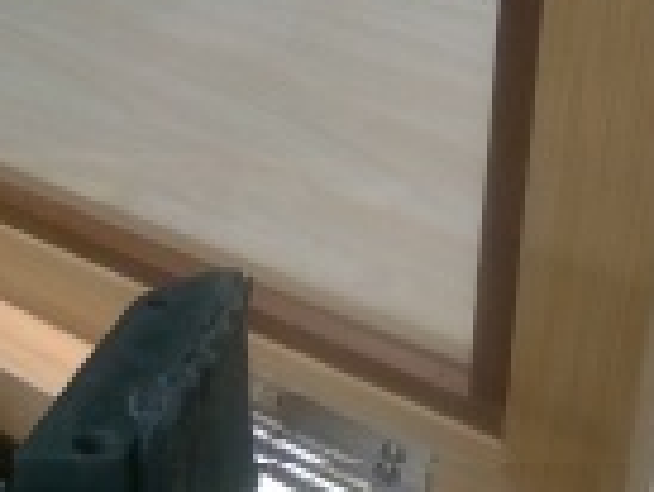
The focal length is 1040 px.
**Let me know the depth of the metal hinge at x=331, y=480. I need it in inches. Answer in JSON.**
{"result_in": 6.3}

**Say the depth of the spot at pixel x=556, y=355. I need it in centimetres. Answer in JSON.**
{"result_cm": 12.8}

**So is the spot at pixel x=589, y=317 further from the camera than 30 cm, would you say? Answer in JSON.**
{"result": false}

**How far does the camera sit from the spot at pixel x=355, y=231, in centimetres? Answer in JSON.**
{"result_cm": 15.3}

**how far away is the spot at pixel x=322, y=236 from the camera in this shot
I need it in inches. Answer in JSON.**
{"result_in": 6.2}

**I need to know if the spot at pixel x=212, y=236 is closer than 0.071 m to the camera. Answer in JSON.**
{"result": false}

